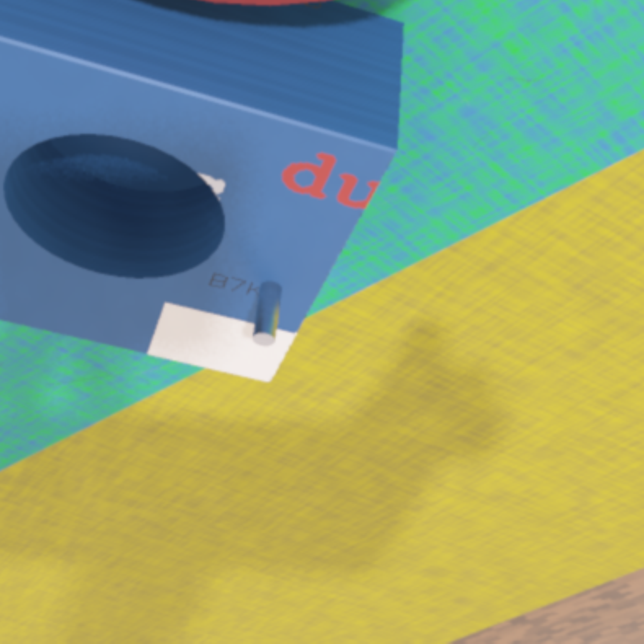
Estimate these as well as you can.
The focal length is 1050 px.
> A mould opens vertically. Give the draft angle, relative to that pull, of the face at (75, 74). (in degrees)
90
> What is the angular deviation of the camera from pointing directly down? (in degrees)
56
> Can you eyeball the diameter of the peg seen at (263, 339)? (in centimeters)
0.5
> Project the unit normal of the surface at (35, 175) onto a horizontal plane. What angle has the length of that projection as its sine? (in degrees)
90
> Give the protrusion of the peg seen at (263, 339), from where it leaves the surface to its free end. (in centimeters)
1.3
